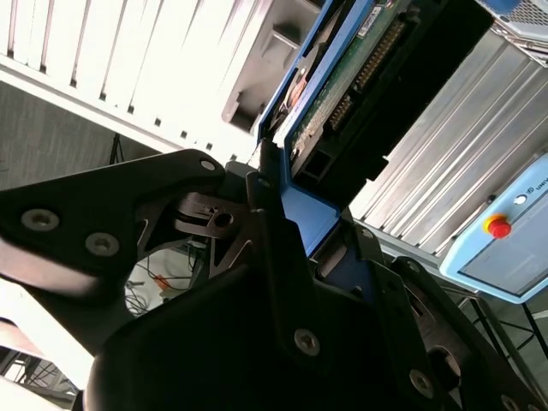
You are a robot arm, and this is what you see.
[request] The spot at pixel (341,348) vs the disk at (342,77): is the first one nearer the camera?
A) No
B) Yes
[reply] B
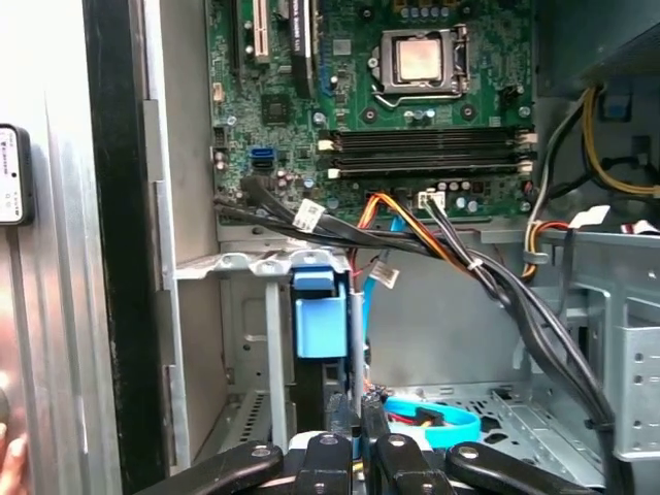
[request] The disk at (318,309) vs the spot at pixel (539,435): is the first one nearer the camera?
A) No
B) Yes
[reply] B
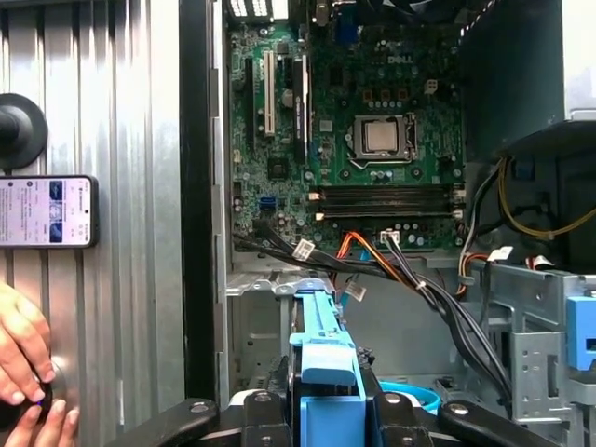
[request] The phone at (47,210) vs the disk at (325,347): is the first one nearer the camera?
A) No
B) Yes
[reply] A
